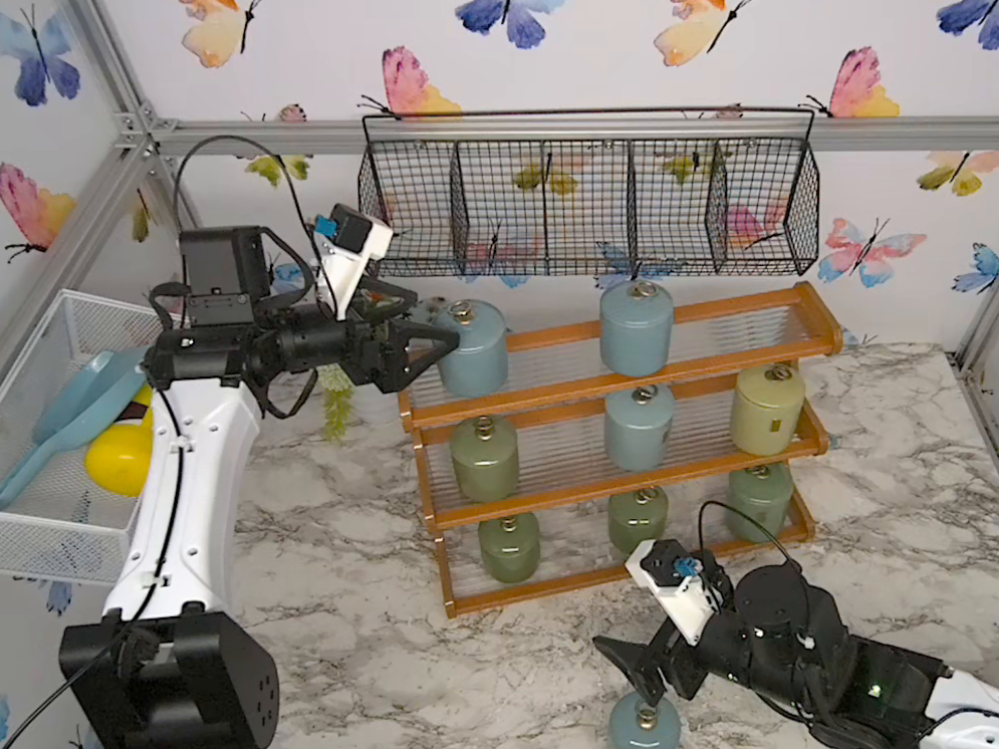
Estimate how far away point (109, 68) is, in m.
0.87
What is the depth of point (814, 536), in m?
1.01
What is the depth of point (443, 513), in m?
0.86
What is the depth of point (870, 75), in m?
0.92
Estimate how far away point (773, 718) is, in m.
0.87
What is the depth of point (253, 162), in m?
1.00
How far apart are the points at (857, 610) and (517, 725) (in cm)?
45.0
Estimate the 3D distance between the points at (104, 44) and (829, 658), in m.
0.98
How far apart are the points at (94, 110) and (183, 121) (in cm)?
9.4
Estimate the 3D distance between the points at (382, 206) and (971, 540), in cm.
91.3
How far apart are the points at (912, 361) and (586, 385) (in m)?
0.70
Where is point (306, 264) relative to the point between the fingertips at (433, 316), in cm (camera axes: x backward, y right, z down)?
9.9, -9.0, -3.0
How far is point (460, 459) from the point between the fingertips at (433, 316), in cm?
17.2
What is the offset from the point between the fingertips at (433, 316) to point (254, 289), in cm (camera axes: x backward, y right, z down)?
12.0, -12.6, -0.4
